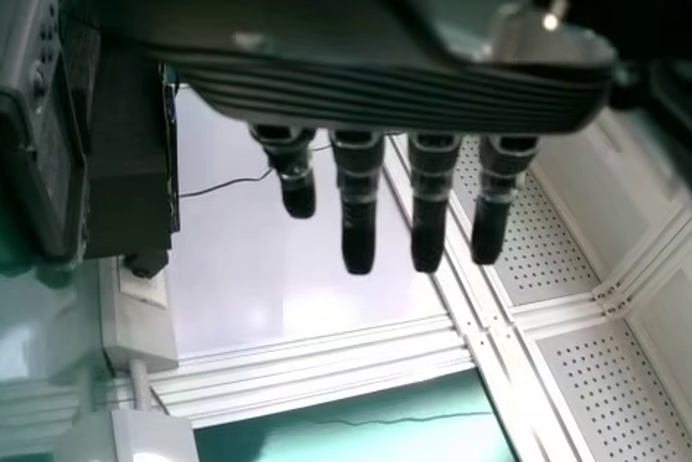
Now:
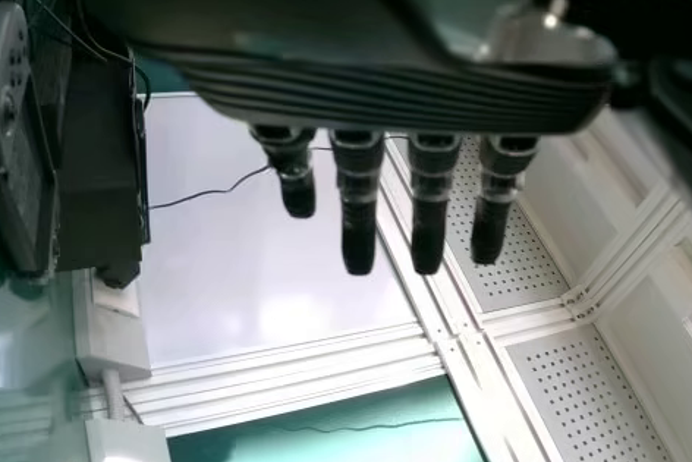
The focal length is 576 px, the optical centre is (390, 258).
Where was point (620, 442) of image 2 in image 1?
[650, 438]
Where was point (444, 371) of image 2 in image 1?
[474, 365]
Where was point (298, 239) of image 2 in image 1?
[327, 230]
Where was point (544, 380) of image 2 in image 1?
[575, 375]
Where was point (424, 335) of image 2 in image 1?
[454, 328]
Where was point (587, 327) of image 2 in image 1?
[618, 322]
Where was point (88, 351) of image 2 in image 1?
[115, 340]
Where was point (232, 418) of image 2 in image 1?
[259, 410]
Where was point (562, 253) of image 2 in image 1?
[593, 246]
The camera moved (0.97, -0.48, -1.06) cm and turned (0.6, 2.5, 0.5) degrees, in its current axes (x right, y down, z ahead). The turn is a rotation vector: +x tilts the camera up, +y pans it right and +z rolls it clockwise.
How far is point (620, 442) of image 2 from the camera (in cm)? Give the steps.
In image 1: (650, 438)
Lens distortion: too large to triangulate
Estimated depth ≈ 92.9 cm
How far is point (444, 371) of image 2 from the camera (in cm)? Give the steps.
In image 1: (474, 365)
Lens distortion: small
With the camera's turn undone = (474, 365) rotated by (-0.6, -2.5, -0.5) degrees = (450, 370)
Disparity in x = 450 - 444 = 6 px, too small to triangulate
Estimated depth ≈ 92.4 cm
